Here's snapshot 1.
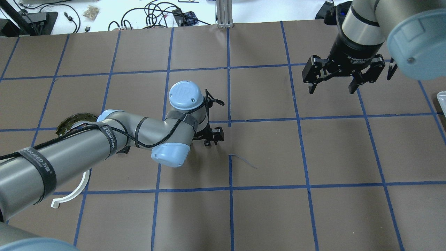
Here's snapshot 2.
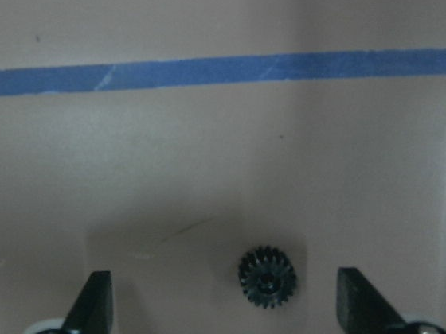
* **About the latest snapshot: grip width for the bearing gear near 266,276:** 2.2 centimeters.
